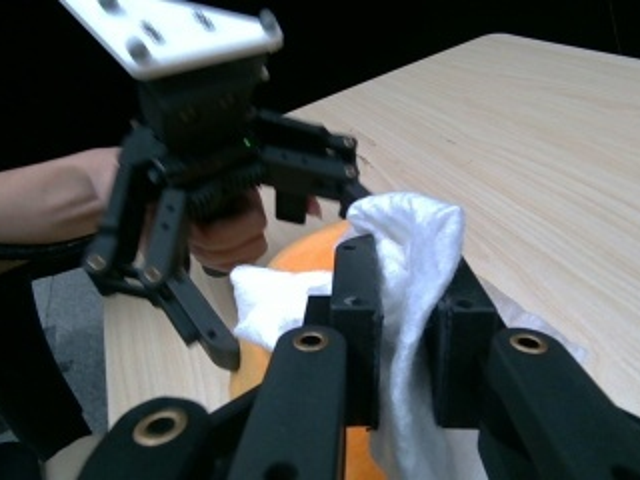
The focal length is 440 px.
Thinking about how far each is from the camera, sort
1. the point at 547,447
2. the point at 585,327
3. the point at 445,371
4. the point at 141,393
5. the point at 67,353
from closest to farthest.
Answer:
the point at 547,447, the point at 445,371, the point at 585,327, the point at 141,393, the point at 67,353

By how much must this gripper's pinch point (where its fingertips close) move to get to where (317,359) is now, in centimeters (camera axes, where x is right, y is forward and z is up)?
(-1.7, -4.8, -1.1)

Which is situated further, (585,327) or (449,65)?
(449,65)

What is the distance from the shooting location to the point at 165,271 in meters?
0.177

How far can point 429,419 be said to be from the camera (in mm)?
80

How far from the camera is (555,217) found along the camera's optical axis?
0.303m

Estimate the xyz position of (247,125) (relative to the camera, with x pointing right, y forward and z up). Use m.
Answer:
(-0.037, 0.224, 0.059)

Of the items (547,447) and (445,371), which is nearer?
(547,447)

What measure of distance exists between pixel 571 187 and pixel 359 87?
34.6 centimetres

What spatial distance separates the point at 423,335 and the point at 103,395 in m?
1.258

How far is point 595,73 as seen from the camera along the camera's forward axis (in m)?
0.461

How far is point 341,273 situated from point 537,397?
0.042m

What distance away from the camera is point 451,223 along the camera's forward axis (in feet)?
0.290

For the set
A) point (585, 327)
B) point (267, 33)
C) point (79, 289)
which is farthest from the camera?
point (79, 289)

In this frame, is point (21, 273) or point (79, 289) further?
point (79, 289)

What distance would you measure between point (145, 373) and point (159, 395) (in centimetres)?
2.2

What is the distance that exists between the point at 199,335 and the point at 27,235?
0.686 feet

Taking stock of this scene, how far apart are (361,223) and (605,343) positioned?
190 mm

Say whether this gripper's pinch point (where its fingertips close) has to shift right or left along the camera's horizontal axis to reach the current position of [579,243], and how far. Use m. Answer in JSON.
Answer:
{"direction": "right", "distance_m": 0.156}

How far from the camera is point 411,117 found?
1.580 ft

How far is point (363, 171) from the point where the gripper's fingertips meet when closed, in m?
0.316

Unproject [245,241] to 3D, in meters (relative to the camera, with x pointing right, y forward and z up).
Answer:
(-0.042, 0.251, -0.001)

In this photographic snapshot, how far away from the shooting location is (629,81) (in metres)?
0.430

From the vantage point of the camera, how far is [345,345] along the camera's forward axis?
66 millimetres

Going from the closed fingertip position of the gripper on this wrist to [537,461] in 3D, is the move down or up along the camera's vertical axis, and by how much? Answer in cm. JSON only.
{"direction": "down", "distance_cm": 1.9}

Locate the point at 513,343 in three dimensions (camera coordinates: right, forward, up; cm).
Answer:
(3.0, 6.6, -1.6)

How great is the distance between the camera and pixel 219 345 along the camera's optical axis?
6.27 inches
